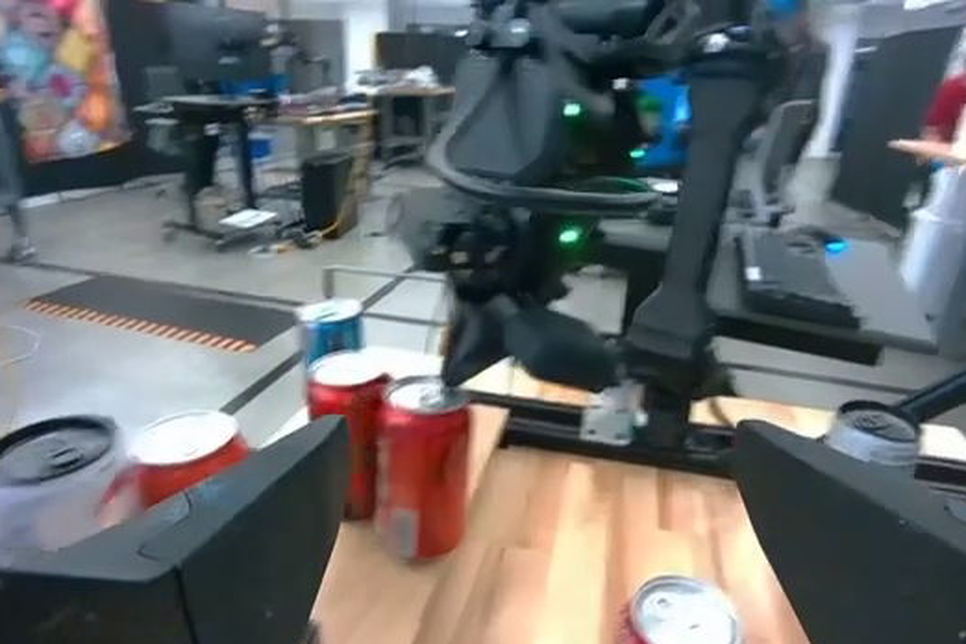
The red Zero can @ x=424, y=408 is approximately 6.1 centimetres in width.
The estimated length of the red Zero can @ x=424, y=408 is 13.3 centimetres.
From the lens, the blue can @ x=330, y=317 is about 49.3 centimetres away.
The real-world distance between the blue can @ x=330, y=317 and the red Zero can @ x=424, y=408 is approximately 14.3 centimetres.
